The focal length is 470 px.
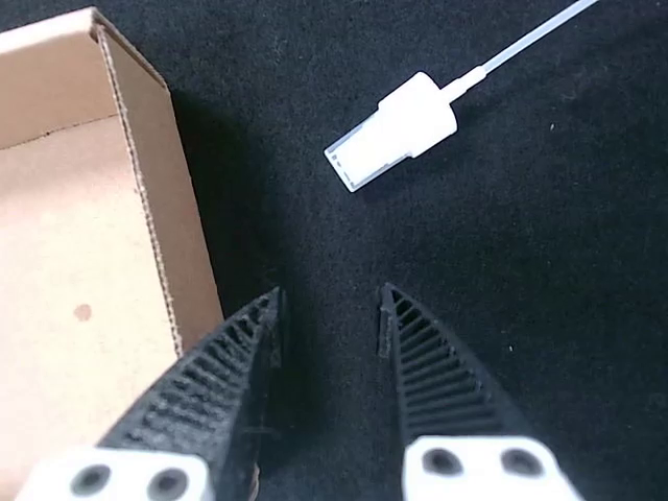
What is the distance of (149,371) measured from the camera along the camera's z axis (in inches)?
6.83

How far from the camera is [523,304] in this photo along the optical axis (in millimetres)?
168

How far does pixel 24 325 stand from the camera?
180mm

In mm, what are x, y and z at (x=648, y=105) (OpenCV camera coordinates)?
(115, -50, 170)

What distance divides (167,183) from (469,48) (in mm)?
121

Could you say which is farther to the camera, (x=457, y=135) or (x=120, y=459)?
(x=457, y=135)

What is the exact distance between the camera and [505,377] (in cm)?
16.6

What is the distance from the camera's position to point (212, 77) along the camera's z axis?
0.615ft

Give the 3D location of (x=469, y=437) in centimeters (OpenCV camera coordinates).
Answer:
(2.5, 3.4, 8.4)

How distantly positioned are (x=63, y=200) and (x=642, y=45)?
22.4cm

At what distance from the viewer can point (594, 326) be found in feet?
0.540

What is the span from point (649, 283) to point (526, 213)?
0.047 m

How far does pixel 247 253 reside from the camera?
7.05 inches

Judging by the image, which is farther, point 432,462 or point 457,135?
point 457,135

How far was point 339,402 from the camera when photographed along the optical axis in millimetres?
170

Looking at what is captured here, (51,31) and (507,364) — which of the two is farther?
(507,364)

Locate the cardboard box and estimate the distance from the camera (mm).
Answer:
[158,209], 128 mm

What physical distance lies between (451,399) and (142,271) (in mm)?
127
